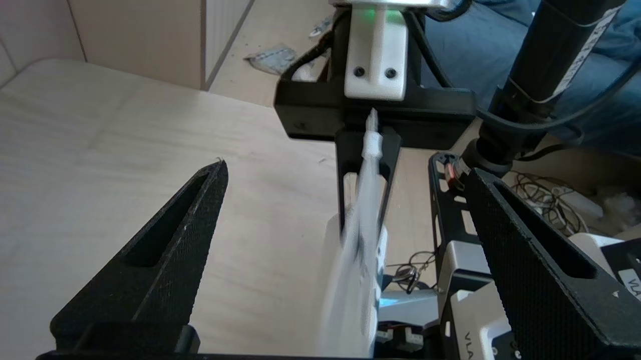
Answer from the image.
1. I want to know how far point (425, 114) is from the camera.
Approx. 14.9 centimetres
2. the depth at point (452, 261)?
Approx. 51.8 centimetres
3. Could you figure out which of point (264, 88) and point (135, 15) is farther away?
Point (264, 88)
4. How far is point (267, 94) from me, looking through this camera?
Approx. 159.7 centimetres
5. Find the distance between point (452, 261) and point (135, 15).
Approx. 53.1 centimetres
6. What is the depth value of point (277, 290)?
Approx. 26.6 centimetres
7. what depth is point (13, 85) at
Approx. 31.1 centimetres
